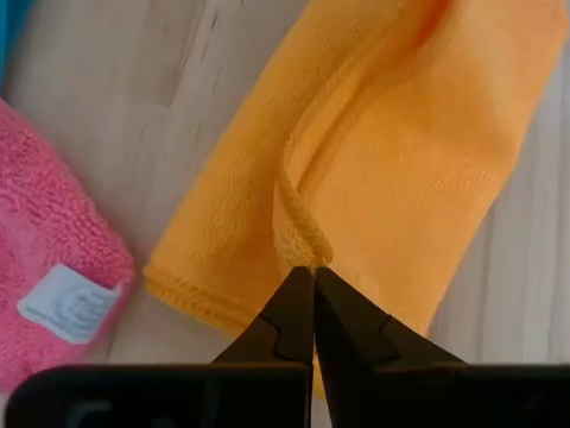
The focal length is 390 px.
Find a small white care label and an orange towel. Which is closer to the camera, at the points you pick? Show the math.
Small white care label: pixel (68, 303), depth ≈ 12.3 cm
Orange towel: pixel (350, 180), depth ≈ 16.6 cm
Compare the depths: 12.3 < 16.6
Closer to the camera: small white care label
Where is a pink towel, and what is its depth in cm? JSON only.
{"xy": [2, 220], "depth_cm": 12.6}
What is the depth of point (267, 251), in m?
0.158
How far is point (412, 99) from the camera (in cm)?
17.0
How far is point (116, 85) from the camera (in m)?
0.166
